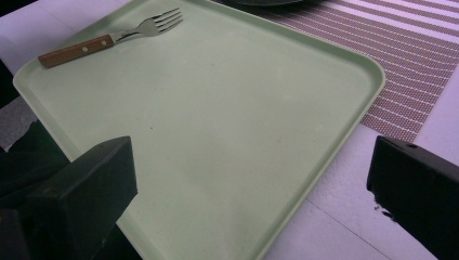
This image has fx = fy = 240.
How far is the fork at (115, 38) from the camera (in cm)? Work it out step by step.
True size ≈ 20.1 cm
Edge pixels: (42, 64), (181, 16)
Apparent size = √((181 - 42)² + (64 - 16)²) = 147 px
Depth = focal length × true size / apparent size = 240 × 20.1 / 147 = 32.8 cm
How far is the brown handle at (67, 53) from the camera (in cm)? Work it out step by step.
True size ≈ 9.4 cm
Edge pixels: (42, 62), (110, 39)
Apparent size = √((110 - 42)² + (62 - 39)²) = 72 px
Depth = focal length × true size / apparent size = 240 × 9.4 / 72 = 31.3 cm
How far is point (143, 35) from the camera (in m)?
0.336
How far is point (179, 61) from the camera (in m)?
0.292
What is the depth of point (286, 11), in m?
0.319
